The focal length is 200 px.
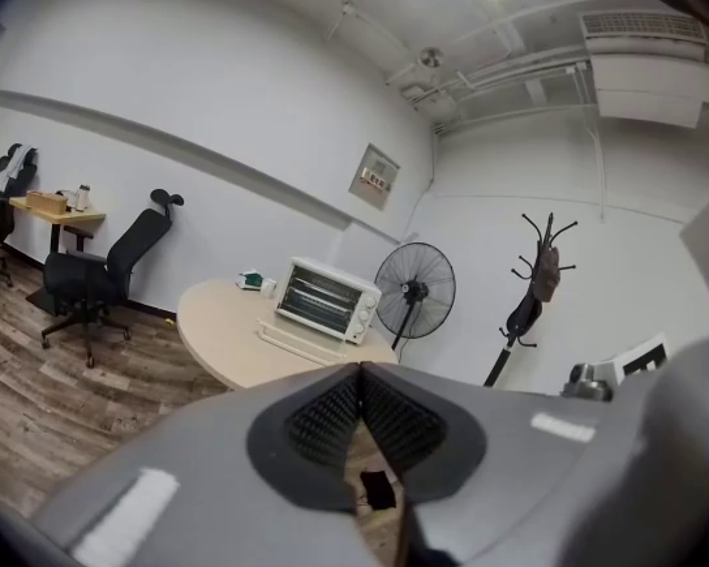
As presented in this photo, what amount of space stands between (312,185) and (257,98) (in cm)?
85.8

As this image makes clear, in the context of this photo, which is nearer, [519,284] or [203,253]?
[519,284]

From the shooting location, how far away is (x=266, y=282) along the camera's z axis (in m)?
0.948

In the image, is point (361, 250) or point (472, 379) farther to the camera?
point (361, 250)

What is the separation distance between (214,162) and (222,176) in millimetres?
136

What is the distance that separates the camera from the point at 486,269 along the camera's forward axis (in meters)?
1.440

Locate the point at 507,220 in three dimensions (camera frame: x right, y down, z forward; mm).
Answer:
(1286, -509, 1361)

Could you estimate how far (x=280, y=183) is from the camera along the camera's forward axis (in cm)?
150.4

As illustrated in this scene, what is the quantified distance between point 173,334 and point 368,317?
5.299 ft

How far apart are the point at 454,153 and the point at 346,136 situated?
1.347 meters

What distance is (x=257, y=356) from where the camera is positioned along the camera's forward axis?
1.714 ft

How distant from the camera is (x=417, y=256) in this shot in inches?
60.05

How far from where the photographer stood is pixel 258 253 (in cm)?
160.4

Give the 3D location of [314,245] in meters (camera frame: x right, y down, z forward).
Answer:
(-0.382, -0.362, 1.847)

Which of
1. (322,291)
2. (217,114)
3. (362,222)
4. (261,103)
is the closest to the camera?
(322,291)

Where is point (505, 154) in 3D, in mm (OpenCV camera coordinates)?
(1475, -1236, 1412)

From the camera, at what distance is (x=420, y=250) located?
150.8 cm

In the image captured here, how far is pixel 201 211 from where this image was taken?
126.9 centimetres

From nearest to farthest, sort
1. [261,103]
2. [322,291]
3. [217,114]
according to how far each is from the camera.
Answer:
1. [322,291]
2. [217,114]
3. [261,103]

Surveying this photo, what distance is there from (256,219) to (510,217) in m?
2.148

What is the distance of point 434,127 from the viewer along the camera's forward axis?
76.98 inches

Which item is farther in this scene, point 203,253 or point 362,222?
point 362,222

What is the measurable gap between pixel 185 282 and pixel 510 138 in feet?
10.829
